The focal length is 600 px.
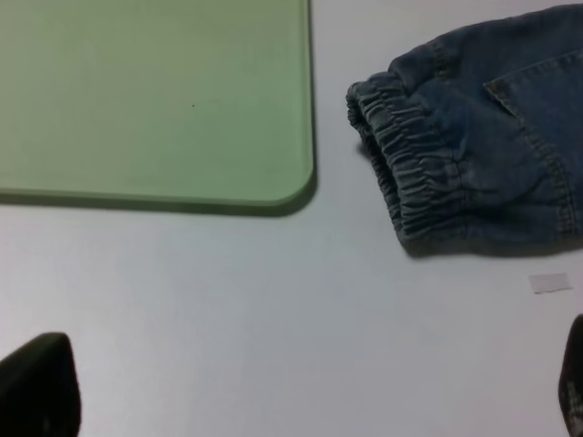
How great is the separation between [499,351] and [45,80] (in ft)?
1.17

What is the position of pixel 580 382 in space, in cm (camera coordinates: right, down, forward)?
(4.7, 2.7, 10.0)

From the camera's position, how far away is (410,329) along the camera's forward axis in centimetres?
36.6

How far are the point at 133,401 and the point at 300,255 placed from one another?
0.438 feet

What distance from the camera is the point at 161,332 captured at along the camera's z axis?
0.35 m

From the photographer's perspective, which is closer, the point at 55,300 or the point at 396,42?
the point at 55,300

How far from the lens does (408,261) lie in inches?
15.50

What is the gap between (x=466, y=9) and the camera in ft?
1.69

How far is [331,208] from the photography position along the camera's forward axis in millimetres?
411

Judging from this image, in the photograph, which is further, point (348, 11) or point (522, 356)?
point (348, 11)

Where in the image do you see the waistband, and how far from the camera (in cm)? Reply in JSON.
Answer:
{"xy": [410, 169], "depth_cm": 37.2}

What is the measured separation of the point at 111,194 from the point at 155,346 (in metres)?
0.11

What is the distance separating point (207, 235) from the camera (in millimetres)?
394

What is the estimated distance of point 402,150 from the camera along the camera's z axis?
376 mm

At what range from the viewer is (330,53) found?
47.7 cm

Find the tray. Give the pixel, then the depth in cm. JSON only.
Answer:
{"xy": [144, 79], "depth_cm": 44.2}

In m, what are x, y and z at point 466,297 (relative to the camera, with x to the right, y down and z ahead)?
(0.110, 0.050, 0.382)

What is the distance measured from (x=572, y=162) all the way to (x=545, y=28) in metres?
0.12
